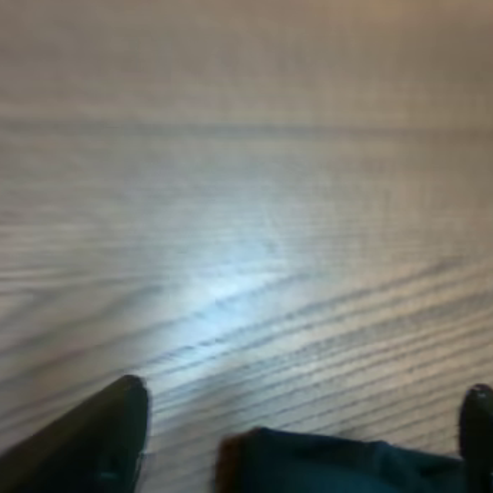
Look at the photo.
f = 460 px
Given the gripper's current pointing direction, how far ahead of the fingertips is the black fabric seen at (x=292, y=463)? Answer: 3.6 in more.
